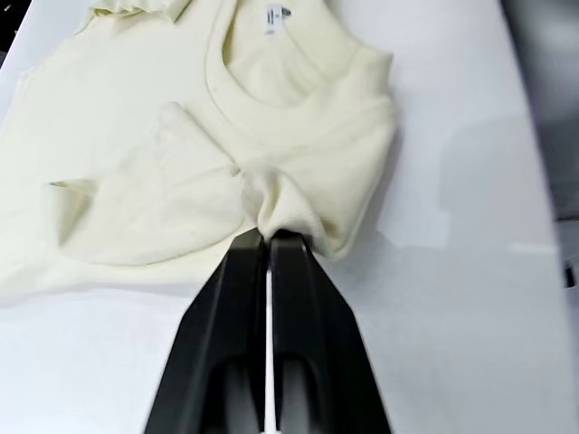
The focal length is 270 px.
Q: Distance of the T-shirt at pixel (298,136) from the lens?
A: 0.14 m.
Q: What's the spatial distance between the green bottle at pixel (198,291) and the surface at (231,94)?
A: I don't see any green bottle in this image.
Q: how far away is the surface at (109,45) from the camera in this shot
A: 0.29 m.
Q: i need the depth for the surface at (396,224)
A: 0.12 m.
